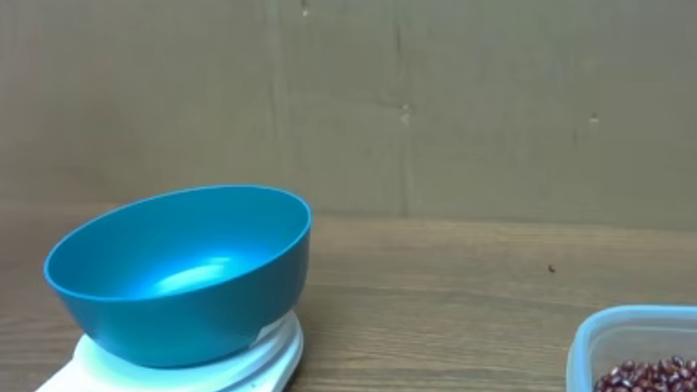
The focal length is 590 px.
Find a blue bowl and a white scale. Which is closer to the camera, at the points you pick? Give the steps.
Blue bowl: at (175, 273), depth ≈ 45.1 cm
White scale: at (227, 391), depth ≈ 36.0 cm
Compare the depths: 36.0 < 45.1
Closer to the camera: white scale
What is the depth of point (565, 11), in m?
0.537
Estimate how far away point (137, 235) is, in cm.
43.8
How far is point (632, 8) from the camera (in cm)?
52.3
